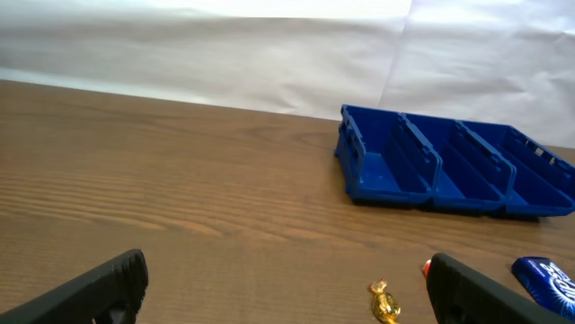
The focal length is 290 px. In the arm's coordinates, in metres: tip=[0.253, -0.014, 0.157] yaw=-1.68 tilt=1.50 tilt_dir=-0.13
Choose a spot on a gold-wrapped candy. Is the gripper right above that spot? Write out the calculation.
Gold-wrapped candy: at (386, 309)
Going straight down, the gripper lands: below the image
Gap right in the image ≈ 0.110 m
Gap up in the image ≈ 0.096 m
Image right, in the arm's axes = (cos(yaw), sin(yaw)) = (cos(-1.68), sin(-1.68)) = (-0.109, -0.994)
Image up, in the arm's axes = (-sin(yaw), cos(yaw)) = (0.994, -0.109)
Move = gap right × image right + gap up × image up = 0.110 × (-0.109, -0.994) + 0.096 × (0.994, -0.109) = (0.083, -0.120) m
Goal = tip + move = (0.253, -0.014) + (0.083, -0.120) = (0.336, -0.134) m
Length of the move = √(0.083² + (-0.120)²) = 0.146 m
Lined up (within 0.02 m)? 0.146 ≥ 0.02, so no
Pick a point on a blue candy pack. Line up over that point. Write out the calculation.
Blue candy pack: at (550, 286)
Going straight down, the gripper lands: below the image
Gap right in the image ≈ 0.276 m
Gap up in the image ≈ 0.132 m
Image right, in the arm's axes = (cos(yaw), sin(yaw)) = (cos(-1.68), sin(-1.68)) = (-0.109, -0.994)
Image up, in the arm's axes = (-sin(yaw), cos(yaw)) = (0.994, -0.109)
Move = gap right × image right + gap up × image up = 0.276 × (-0.109, -0.994) + 0.132 × (0.994, -0.109) = (0.101, -0.289) m
Goal = tip + move = (0.253, -0.014) + (0.101, -0.289) = (0.354, -0.303) m
Length of the move = √(0.101² + (-0.289)²) = 0.306 m
Lined up to begin with (within 0.02 m)? 0.306 ≥ 0.02, so no
